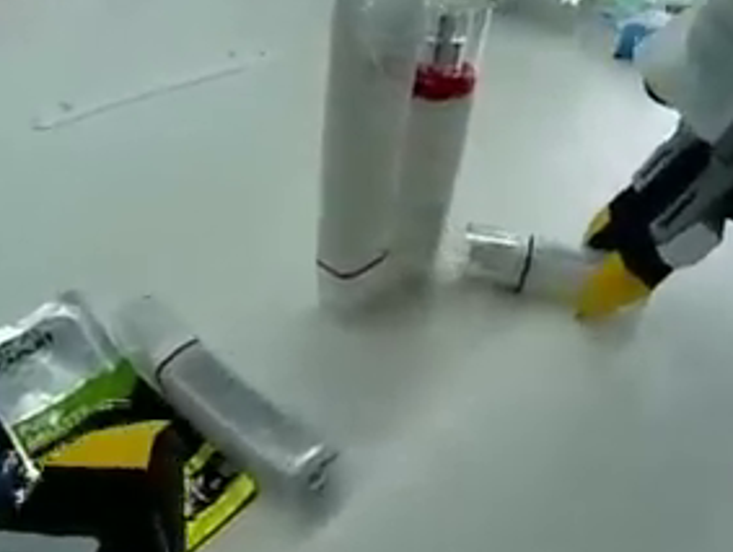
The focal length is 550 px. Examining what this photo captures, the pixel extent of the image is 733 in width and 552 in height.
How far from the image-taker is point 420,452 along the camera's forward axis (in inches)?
9.65

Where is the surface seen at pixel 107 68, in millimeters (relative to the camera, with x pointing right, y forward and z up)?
(-291, 520, 205)

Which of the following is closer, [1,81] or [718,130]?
[718,130]

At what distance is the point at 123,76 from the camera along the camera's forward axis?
1.665ft

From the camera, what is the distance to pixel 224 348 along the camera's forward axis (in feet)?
0.91

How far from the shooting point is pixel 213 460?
0.749 feet

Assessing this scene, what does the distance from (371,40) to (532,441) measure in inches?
7.74

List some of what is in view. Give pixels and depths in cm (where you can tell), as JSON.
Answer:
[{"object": "small bottle", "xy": [506, 257], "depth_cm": 32.4}, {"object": "tube", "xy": [226, 392], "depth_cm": 22.6}, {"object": "red band", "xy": [444, 84]}]

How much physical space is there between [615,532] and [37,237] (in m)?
0.37

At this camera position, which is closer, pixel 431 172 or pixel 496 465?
pixel 496 465

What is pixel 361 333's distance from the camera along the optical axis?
0.976ft

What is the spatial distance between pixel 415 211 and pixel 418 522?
0.16m

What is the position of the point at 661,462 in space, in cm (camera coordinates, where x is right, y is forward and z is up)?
(14.2, 23.9, -10.2)

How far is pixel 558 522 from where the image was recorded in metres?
0.22

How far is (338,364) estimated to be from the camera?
28.0 cm

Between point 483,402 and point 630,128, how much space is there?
0.43m

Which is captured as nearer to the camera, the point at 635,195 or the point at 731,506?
the point at 731,506

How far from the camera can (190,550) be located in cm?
19.6
